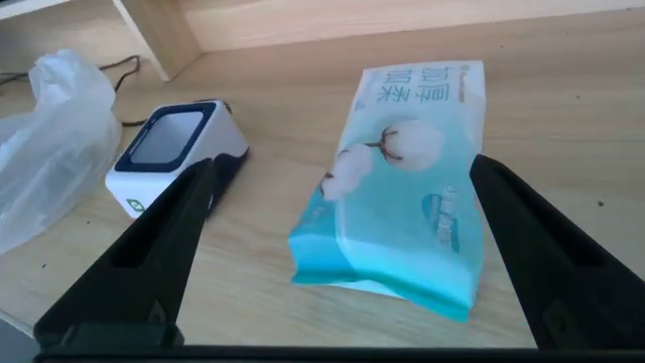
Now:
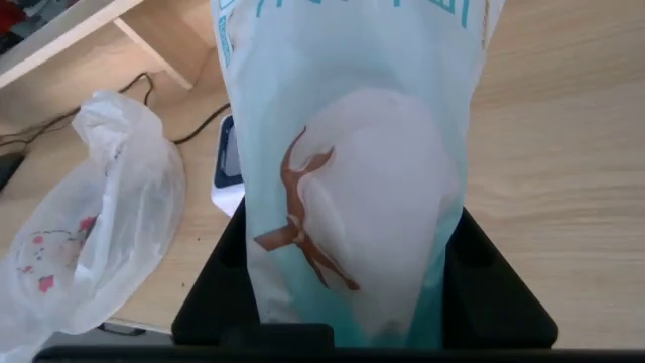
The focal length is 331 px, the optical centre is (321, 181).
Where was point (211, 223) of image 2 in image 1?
[109, 210]
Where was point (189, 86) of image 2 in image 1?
[166, 79]
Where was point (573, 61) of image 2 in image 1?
[504, 156]
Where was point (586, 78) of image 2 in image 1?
hidden
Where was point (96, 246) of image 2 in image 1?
out of view
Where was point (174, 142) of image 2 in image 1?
[123, 123]
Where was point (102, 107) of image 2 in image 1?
[57, 64]
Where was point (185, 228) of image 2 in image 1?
[83, 208]
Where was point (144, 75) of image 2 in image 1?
[136, 58]
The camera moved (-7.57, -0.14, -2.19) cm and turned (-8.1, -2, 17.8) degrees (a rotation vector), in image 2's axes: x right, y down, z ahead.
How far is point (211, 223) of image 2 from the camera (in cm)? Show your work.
Match in image 1: (109, 210)
Lens distortion: small
Without the rotation = (109, 210) rotated by (8.1, 2, -17.8) degrees = (139, 223)
Disparity in x = 139 - 211 = -72 px
Pixels from centre = 139 - 321 = -182 px
Depth = (focal length * move right - pixels from centre * move ahead) / disparity = (331 * (-7.57) - (-182) * (-2.19)) / (-72) = (-2505.67 - 398.58) / (-72) = -2904.25 / (-72) = 40.3 cm
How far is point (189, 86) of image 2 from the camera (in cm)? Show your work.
Match in image 1: (166, 79)
Lens distortion: small
Without the rotation = (166, 79) rotated by (8.1, 2, -17.8) degrees = (142, 82)
Disparity in x = 142 - 189 = -47 px
Pixels from centre = 142 - 321 = -179 px
Depth = (focal length * move right - pixels from centre * move ahead) / disparity = (331 * (-7.57) - (-179) * (-2.19)) / (-47) = (-2505.67 - 392.01) / (-47) = -2897.68 / (-47) = 61.7 cm
